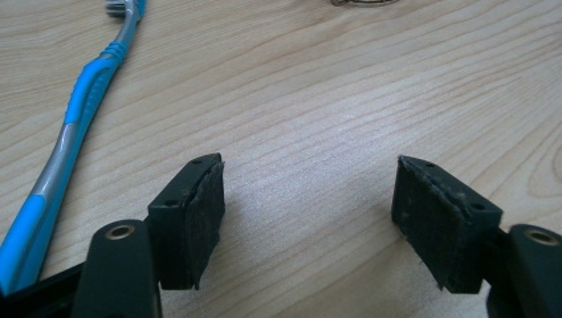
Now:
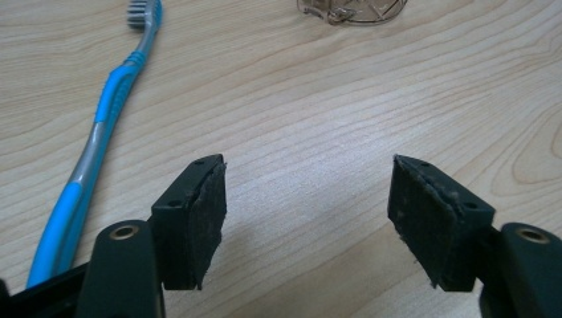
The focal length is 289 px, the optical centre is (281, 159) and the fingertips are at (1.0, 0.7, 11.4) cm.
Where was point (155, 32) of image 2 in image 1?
[138, 21]
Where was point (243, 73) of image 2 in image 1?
[235, 63]
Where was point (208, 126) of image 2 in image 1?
[196, 124]
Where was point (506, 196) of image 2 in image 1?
[548, 198]
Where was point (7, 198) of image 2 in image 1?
out of view
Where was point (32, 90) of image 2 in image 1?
[0, 90]
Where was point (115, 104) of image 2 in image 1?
[89, 102]
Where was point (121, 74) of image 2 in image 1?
[96, 69]
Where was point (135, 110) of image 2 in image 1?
[114, 109]
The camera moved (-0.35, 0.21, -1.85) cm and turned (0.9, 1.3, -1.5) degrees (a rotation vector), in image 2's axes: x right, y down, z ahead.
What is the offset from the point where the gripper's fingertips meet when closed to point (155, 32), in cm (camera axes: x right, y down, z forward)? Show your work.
Same point in image 1: (138, 21)
Lens distortion: small
With the camera's turn undone = (138, 21) rotated by (-0.9, -1.3, 1.5) degrees = (134, 21)
Shift in x = 134 - 155 = -21 px
Pixels from centre = 134 - 281 = -147 px
Depth = (focal length · move right - pixels from centre · move ahead) / shift = (289 · (-0.35) - (-147) · (-1.85)) / (-21) = (-101.15 - 271.95) / (-21) = -373.1 / (-21) = 17.8 cm
Right of the camera = (x - centre x) · depth / focal length = (155 - 281) · 17.8 / 289 = -7.8 cm
Down from the camera = (y - centre y) · depth / focal length = (32 - 159) · 17.8 / 289 = -7.8 cm
Offset = (right, down, depth) - fingertips = (-7.8, -7.8, 17.8) - (1.0, 0.7, 11.4) = (-8.8, -8.5, 6.4) cm
Between the fingers? no
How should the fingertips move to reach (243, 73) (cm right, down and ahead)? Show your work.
Same point in image 1: (235, 63)
Lens distortion: small
With the camera's turn undone = (235, 63) rotated by (-0.9, -1.3, 1.5) degrees = (231, 66)
Shift in x = 231 - 243 = -12 px
Pixels from centre = 231 - 281 = -50 px
Depth = (focal length · move right - pixels from centre · move ahead) / shift = (289 · (-0.35) - (-50) · (-1.85)) / (-12) = (-101.15 - 92.5) / (-12) = -193.65 / (-12) = 16.1 cm
Right of the camera = (x - centre x) · depth / focal length = (243 - 281) · 16.1 / 289 = -2.1 cm
Down from the camera = (y - centre y) · depth / focal length = (73 - 159) · 16.1 / 289 = -4.8 cm
Offset = (right, down, depth) - fingertips = (-2.1, -4.8, 16.1) - (1.0, 0.7, 11.4) = (-3.1, -5.5, 4.7) cm
Between the fingers? no
